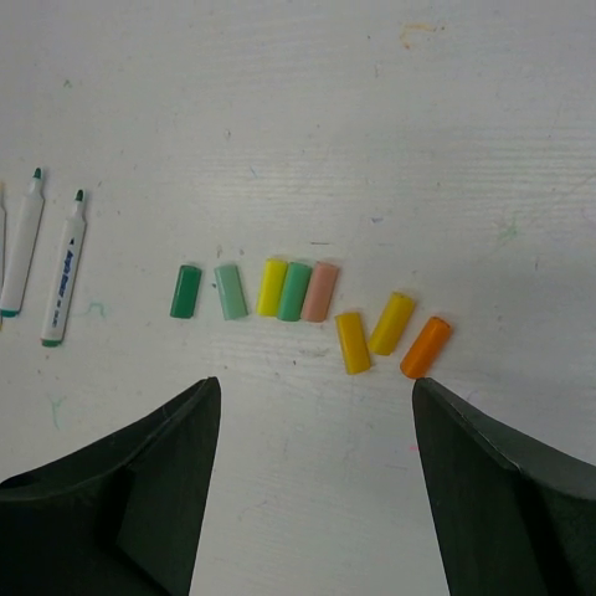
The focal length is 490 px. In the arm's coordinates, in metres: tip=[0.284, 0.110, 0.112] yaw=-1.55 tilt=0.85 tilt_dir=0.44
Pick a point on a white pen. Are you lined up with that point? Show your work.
White pen: at (75, 226)
Spot straight below the gripper: (400, 322)
Error right in the picture ≈ -0.217 m
Error up in the picture ≈ 0.050 m
Picture right, in the arm's axes = (cos(yaw), sin(yaw)) = (cos(-1.55), sin(-1.55)) = (0.021, -1.000)
Picture up, in the arm's axes = (-sin(yaw), cos(yaw)) = (1.000, 0.021)
Move = error right × picture right + error up × picture up = -0.217 × (0.021, -1.000) + 0.050 × (1.000, 0.021) = (0.045, 0.218) m
Goal = tip + move = (0.284, 0.110) + (0.045, 0.218) = (0.329, 0.328) m
Distance to move = √(0.045² + 0.218²) = 0.223 m
Lined up (within 0.02 m)? 0.223 ≥ 0.02, so no
